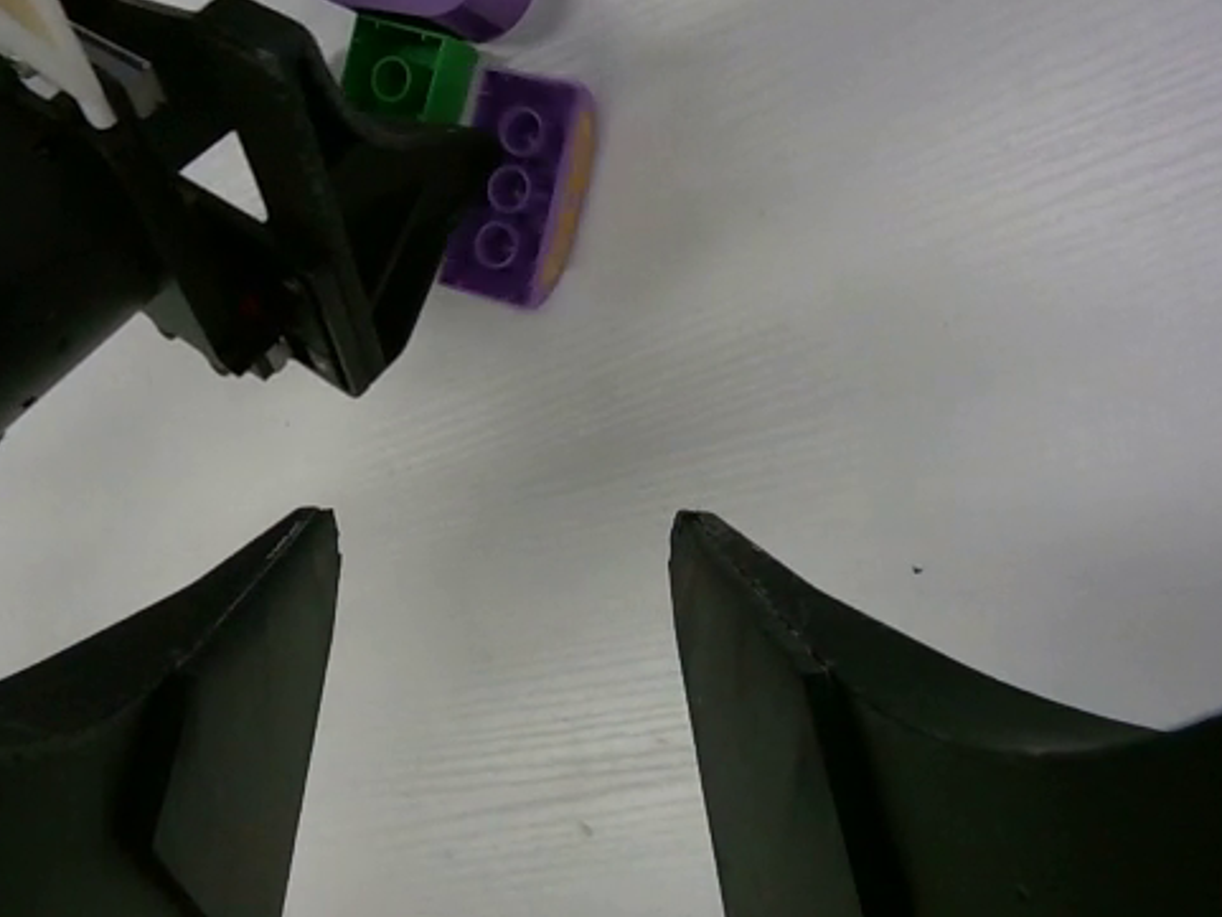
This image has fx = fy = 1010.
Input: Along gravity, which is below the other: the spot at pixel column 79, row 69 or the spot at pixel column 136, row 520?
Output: the spot at pixel column 136, row 520
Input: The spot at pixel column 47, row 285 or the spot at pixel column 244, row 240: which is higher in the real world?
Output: the spot at pixel column 47, row 285
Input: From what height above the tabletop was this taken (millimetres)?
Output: about 282 mm
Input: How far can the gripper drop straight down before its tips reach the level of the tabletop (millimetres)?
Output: about 149 mm
